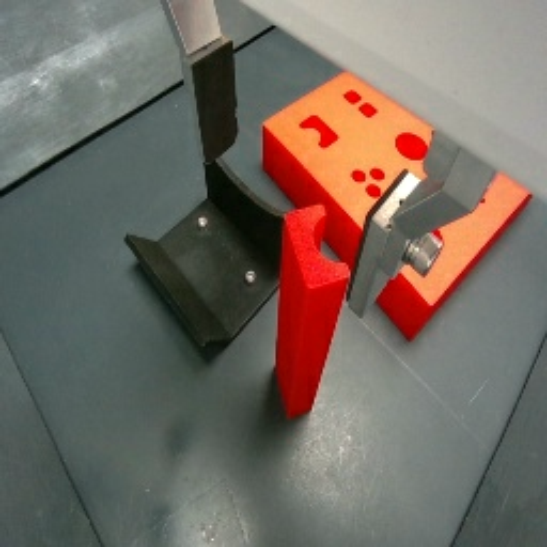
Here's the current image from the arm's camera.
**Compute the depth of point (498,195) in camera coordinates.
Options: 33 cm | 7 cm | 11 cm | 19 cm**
33 cm

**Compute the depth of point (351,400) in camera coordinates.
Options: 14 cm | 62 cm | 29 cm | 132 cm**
29 cm

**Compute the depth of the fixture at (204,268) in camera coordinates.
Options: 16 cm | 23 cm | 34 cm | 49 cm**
34 cm

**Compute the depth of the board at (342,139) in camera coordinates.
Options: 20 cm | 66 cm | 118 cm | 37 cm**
37 cm

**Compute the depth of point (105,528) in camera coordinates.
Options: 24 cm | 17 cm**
24 cm

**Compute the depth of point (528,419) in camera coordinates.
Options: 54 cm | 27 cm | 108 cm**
27 cm

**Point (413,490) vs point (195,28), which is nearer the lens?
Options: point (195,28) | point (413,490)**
point (195,28)

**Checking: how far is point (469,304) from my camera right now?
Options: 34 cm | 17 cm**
34 cm

